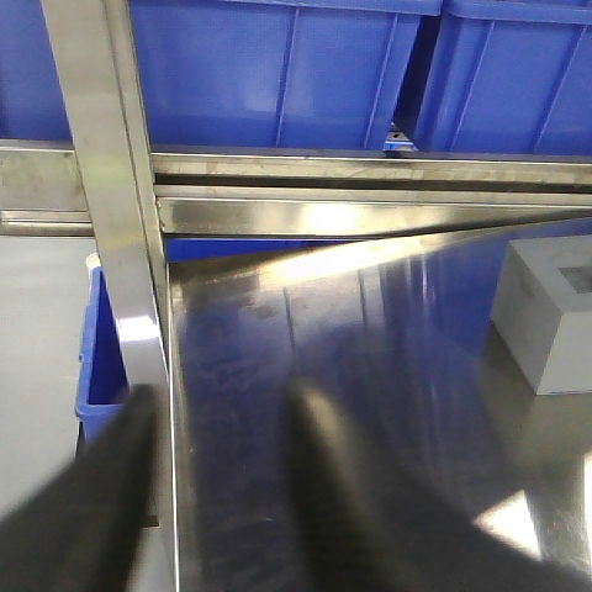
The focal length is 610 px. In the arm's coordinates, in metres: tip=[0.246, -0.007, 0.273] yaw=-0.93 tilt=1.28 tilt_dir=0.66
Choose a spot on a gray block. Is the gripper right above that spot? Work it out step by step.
Gray block: pixel (561, 313)
Spot straight below the gripper: below the image
Error right in the image ≈ 0.221 m
Error up in the image ≈ 0.224 m
Image right, in the arm's axes = (cos(yaw), sin(yaw)) = (cos(-0.93), sin(-0.93)) = (0.598, -0.802)
Image up, in the arm's axes = (-sin(yaw), cos(yaw)) = (0.802, 0.598)
Move = error right × image right + error up × image up = 0.221 × (0.598, -0.802) + 0.224 × (0.802, 0.598) = (0.312, -0.043) m
Target = tip + move = (0.246, -0.007) + (0.312, -0.043) = (0.558, -0.050) m
Distance to move = √(0.312² + (-0.043)²) = 0.315 m
Lined up (within 0.02 m)? 0.315 ≥ 0.02, so no
